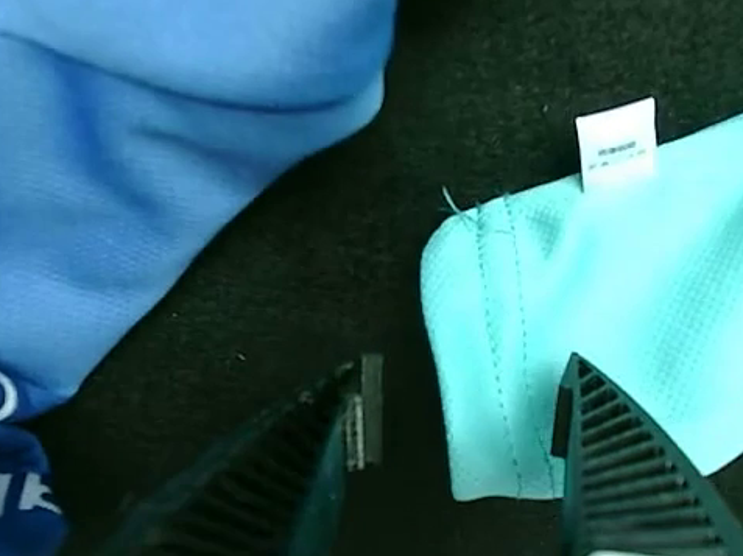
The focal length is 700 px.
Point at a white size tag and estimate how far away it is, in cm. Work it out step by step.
Pixel: (617, 139)
Endpoints: (580, 150), (656, 138)
Span in pixels = √((656 − 580)² + (150 − 138)²) = 77 px
Actual span ≈ 1.7 cm
Distance = focal length × actual span / span in pixels = 700 × 1.7 / 77 = 15.5 cm
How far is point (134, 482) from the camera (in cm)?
19.6
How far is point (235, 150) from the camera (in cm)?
14.8
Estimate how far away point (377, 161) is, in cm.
16.2
